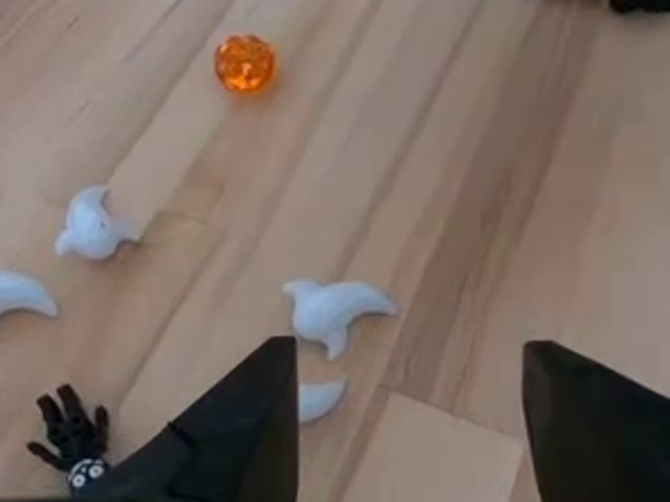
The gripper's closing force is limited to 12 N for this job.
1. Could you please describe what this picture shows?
A gripper's dark fingers reach over a wooden surface scattered with small white ghost-like shapes, a shiny orange faceted piece and a black hand-like item with a pair of eyes.
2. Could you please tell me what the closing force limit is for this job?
It is 12 N.
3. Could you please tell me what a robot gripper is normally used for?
It is normally used for grasping and moving objects.
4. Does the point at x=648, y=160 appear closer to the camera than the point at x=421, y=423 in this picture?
No.
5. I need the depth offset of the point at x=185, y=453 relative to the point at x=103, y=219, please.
About -7 inches.
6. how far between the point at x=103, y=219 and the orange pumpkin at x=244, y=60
About 3 inches.
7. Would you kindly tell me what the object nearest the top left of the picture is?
It is a shiny, translucent orange, faceted round piece.
